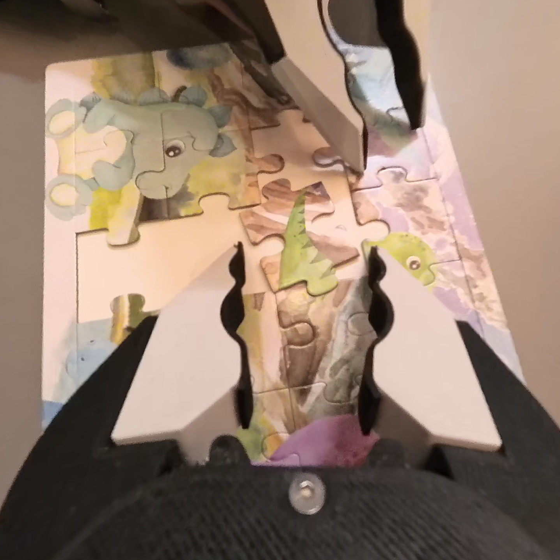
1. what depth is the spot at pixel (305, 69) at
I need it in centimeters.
roughly 12.1 centimeters
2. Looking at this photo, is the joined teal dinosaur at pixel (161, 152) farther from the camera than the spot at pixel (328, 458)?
yes
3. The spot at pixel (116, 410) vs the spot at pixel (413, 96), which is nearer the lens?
the spot at pixel (116, 410)
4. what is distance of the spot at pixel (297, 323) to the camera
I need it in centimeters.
roughly 15.0 centimeters
